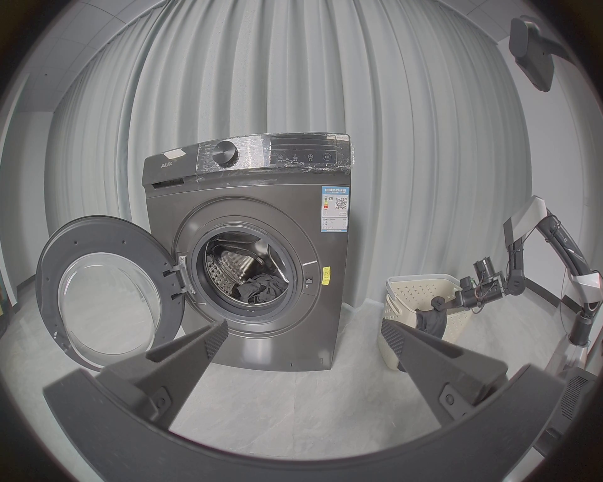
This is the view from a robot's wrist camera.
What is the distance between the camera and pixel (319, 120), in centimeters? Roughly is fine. 70 cm
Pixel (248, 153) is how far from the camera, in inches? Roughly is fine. 13 in
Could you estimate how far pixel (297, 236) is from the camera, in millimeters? 411 mm
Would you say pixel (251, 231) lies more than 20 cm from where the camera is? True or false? true
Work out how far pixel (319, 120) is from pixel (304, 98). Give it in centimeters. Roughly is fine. 16 cm
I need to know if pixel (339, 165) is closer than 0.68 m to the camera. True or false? true
